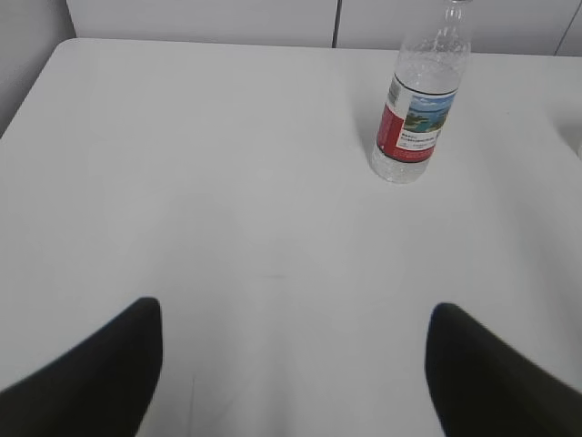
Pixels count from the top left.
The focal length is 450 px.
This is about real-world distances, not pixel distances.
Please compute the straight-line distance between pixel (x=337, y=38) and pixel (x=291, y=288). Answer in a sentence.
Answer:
A straight line from pixel (x=337, y=38) to pixel (x=291, y=288) would be 47.3 centimeters long.
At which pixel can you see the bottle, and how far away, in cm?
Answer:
(x=419, y=100), 41.5 centimeters
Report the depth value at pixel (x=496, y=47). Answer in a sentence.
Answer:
Judging by eye, pixel (x=496, y=47) is 75.7 centimeters from the camera.
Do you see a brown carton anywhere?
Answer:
No
